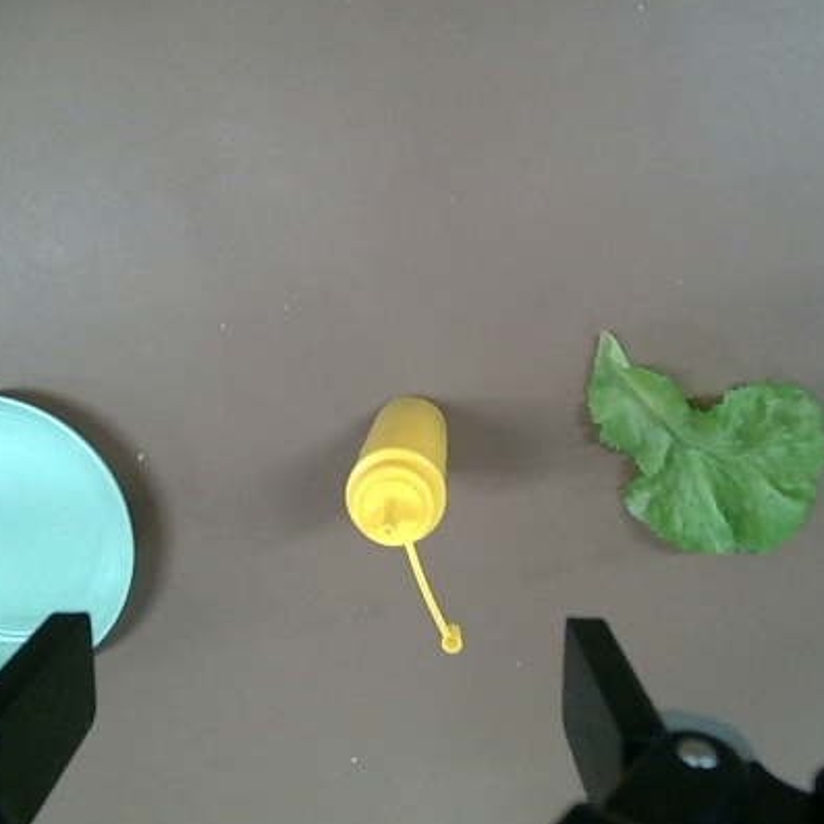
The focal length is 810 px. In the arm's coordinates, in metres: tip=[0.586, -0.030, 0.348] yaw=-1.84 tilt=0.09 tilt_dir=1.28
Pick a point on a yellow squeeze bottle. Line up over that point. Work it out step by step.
Yellow squeeze bottle: pixel (397, 470)
Going straight down, the gripper lands at: (418, 374)
Error right in the picture ≈ -0.003 m
Error up in the picture ≈ -0.022 m
Picture right, in the arm's axes = (cos(yaw), sin(yaw)) = (cos(-1.84), sin(-1.84)) = (-0.266, -0.964)
Picture up, in the arm's axes = (-sin(yaw), cos(yaw)) = (0.964, -0.266)
Move = error right × picture right + error up × picture up = -0.003 × (-0.266, -0.964) + (-0.022) × (0.964, -0.266) = (-0.020, 0.009) m
New position = tip + move = (0.586, -0.030) + (-0.020, 0.009) = (0.566, -0.021) m
Length of the move = √((-0.020)² + 0.009²) = 0.022 m
Already lined up (within 0.02 m)? 0.022 ≥ 0.02, so no
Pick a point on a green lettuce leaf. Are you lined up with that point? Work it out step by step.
Green lettuce leaf: pixel (717, 465)
Going straight down, the gripper lands at: (418, 374)
Error right in the picture ≈ 0.185 m
Error up in the picture ≈ -0.056 m
Picture right, in the arm's axes = (cos(yaw), sin(yaw)) = (cos(-1.84), sin(-1.84)) = (-0.266, -0.964)
Picture up, in the arm's axes = (-sin(yaw), cos(yaw)) = (0.964, -0.266)
Move = error right × picture right + error up × picture up = 0.185 × (-0.266, -0.964) + (-0.056) × (0.964, -0.266) = (-0.103, -0.163) m
New position = tip + move = (0.586, -0.030) + (-0.103, -0.163) = (0.483, -0.193) m
Length of the move = √((-0.103)² + (-0.163)²) = 0.193 m
Lined up (within 0.02 m)? 0.193 ≥ 0.02, so no
